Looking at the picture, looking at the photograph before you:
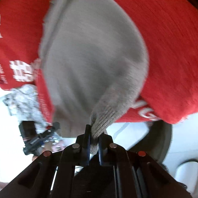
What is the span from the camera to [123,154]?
0.217 feet

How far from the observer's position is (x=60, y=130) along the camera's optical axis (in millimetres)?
247

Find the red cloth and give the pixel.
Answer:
(179, 63)

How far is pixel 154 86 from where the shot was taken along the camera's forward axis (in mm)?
103

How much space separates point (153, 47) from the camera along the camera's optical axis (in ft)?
0.265

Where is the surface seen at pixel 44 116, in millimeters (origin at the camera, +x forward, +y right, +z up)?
(853, -571, -175)

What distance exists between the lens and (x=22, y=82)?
0.737 m

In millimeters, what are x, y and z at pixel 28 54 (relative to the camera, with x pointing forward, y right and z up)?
(444, -470, 312)

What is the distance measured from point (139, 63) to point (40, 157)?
0.130 meters

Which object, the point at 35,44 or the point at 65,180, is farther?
the point at 35,44

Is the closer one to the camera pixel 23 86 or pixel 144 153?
pixel 144 153

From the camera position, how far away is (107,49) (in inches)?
4.45

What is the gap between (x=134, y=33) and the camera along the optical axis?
0.080m

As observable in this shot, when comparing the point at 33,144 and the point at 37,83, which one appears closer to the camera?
the point at 33,144

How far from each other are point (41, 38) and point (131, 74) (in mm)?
594

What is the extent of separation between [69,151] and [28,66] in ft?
2.641

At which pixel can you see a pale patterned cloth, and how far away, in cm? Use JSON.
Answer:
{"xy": [24, 100], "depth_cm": 80.1}

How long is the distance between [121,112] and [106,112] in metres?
0.016

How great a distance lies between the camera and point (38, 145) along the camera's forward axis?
225mm
